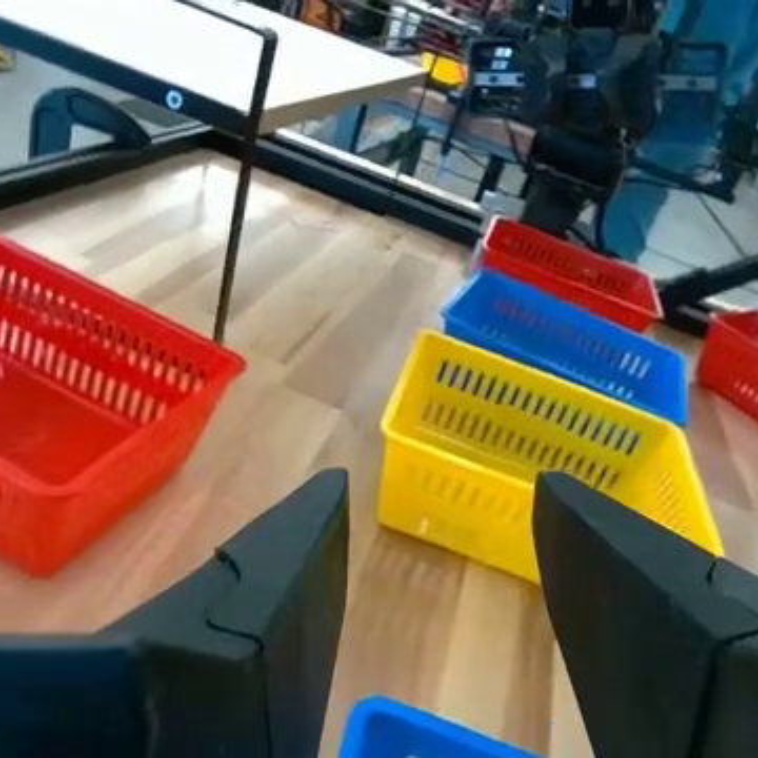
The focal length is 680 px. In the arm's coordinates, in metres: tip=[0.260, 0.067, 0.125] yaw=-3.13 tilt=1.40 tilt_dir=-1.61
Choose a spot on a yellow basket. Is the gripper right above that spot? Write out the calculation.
Yellow basket: at (487, 422)
Going straight down, the gripper lands: below the image
Gap right in the image ≈ 0.085 m
Gap up in the image ≈ 0.242 m
Image right, in the arm's axes = (cos(yaw), sin(yaw)) = (cos(-3.13), sin(-3.13)) = (-1.000, -0.012)
Image up, in the arm's axes = (-sin(yaw), cos(yaw)) = (0.012, -1.000)
Move = gap right × image right + gap up × image up = 0.085 × (-1.000, -0.012) + 0.242 × (0.012, -1.000) = (-0.082, -0.243) m
Target = tip + move = (0.260, 0.067) + (-0.082, -0.243) = (0.178, -0.176) m
Distance to move = √((-0.082)² + (-0.243)²) = 0.256 m
Lined up (within 0.02 m)? 0.256 ≥ 0.02, so no
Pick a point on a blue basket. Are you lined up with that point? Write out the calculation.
Blue basket: at (502, 314)
Going straight down, the gripper lands: below the image
Gap right in the image ≈ 0.106 m
Gap up in the image ≈ 0.372 m
Image right, in the arm's axes = (cos(yaw), sin(yaw)) = (cos(-3.13), sin(-3.13)) = (-1.000, -0.012)
Image up, in the arm's axes = (-sin(yaw), cos(yaw)) = (0.012, -1.000)
Move = gap right × image right + gap up × image up = 0.106 × (-1.000, -0.012) + 0.372 × (0.012, -1.000) = (-0.102, -0.373) m
Target = tip + move = (0.260, 0.067) + (-0.102, -0.373) = (0.158, -0.306) m
Distance to move = √((-0.102)² + (-0.373)²) = 0.387 m
Lined up (within 0.02 m)? 0.387 ≥ 0.02, so no
